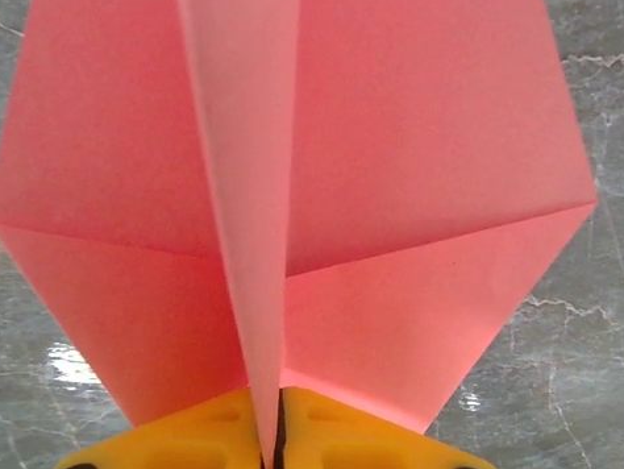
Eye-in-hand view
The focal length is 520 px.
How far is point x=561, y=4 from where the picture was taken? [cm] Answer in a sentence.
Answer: The camera's distance to point x=561, y=4 comes out to 9.3 cm.
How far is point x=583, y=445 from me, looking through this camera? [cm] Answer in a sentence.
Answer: From the viewpoint of this photo, point x=583, y=445 is 13.0 cm away.
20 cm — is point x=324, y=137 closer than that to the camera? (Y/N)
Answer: Y
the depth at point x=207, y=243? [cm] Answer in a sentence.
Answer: Along the camera's viewing axis, point x=207, y=243 is 8.9 cm out.
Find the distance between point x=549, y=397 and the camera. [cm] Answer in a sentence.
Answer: The picture puts point x=549, y=397 at a depth of 12.4 cm.
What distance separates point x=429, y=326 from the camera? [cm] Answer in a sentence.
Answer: Relative to the camera, point x=429, y=326 sits at a depth of 10.0 cm.
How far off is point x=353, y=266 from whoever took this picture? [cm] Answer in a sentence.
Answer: From where the picture was taken, point x=353, y=266 is about 9.0 cm away.
